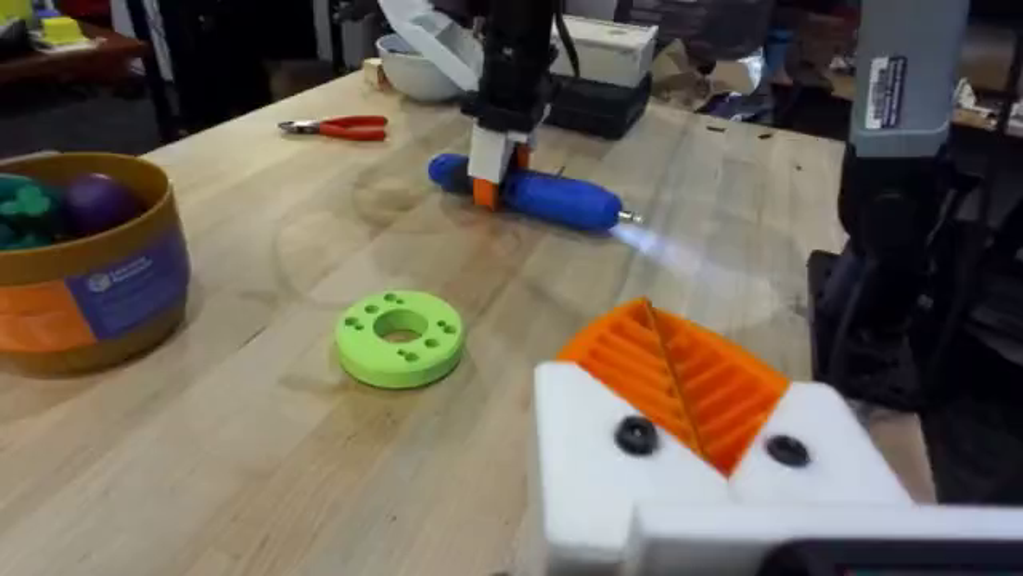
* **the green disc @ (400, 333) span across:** 3.4 inches
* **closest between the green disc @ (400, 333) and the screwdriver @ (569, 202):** the green disc
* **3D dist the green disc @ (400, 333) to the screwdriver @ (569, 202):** 9.2 inches
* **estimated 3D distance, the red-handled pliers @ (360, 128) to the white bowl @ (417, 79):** 5.4 inches
